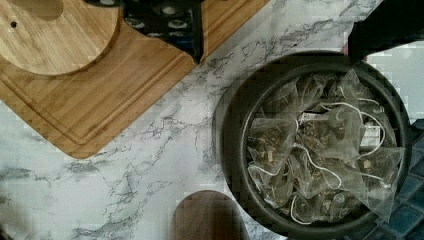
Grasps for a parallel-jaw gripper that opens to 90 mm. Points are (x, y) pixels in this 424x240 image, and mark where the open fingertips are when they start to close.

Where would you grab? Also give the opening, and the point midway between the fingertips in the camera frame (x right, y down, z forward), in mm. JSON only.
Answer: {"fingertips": [[302, 143], [381, 120]], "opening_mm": 59, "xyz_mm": [93, 11, 231]}

